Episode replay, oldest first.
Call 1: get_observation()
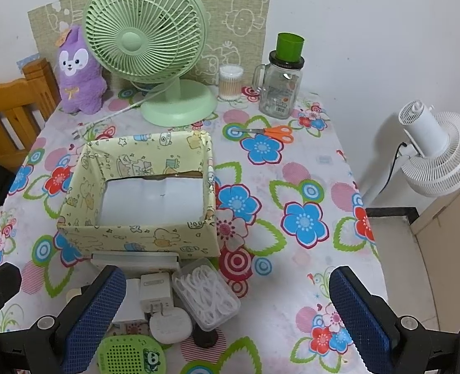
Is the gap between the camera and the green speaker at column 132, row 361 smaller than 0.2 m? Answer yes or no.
no
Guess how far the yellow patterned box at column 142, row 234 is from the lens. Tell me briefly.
0.274 m.
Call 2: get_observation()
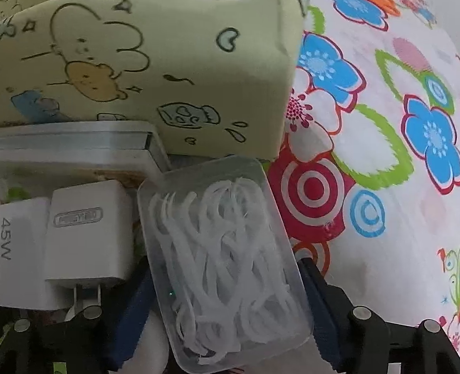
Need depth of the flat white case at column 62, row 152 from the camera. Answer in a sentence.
The depth is 0.092 m.
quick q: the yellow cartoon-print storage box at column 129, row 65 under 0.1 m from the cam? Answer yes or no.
yes
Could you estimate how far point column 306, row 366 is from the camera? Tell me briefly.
Somewhere near 0.105 m.
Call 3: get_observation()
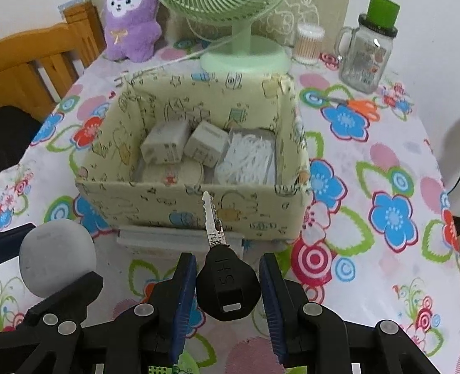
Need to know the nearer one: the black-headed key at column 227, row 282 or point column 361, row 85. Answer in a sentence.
The black-headed key at column 227, row 282 is closest.
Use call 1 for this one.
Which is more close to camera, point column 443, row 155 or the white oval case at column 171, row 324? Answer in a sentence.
The closer one is the white oval case at column 171, row 324.
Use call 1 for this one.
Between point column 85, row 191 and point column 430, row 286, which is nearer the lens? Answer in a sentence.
Point column 85, row 191 is closer to the camera.
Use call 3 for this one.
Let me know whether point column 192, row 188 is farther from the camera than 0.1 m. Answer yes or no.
yes
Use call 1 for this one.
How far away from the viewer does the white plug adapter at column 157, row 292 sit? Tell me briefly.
Somewhere near 0.285 m.
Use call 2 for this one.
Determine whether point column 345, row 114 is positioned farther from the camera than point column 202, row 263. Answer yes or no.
yes
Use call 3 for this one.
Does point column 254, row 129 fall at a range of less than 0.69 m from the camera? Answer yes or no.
yes
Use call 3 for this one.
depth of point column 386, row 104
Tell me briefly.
0.401 m.
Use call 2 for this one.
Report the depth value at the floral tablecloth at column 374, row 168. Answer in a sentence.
Its depth is about 0.140 m.
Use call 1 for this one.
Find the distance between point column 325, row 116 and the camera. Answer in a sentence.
The depth is 0.575 m.
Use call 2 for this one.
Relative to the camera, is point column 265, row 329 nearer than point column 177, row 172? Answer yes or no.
yes
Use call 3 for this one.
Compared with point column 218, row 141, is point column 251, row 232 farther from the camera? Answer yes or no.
no
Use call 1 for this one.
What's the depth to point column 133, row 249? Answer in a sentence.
It's 0.305 m away.
